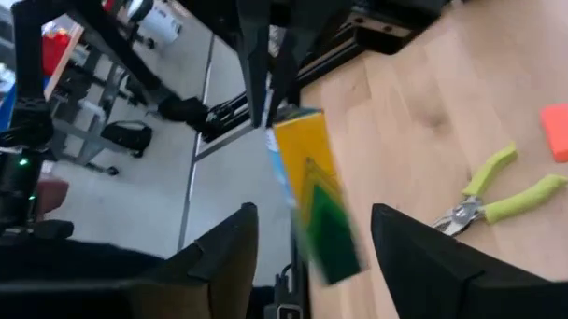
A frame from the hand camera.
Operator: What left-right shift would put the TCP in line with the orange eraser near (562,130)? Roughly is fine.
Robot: 10 in to the right.
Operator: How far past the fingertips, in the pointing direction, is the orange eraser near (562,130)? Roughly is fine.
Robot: 8 in.
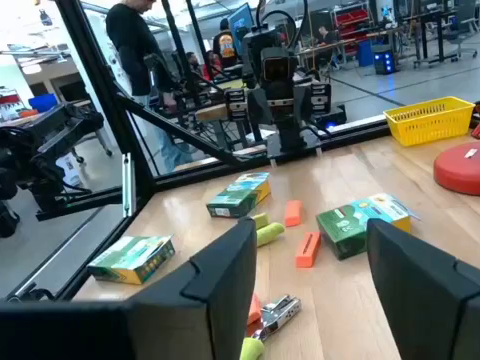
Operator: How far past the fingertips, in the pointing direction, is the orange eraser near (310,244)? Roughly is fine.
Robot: 10 in.
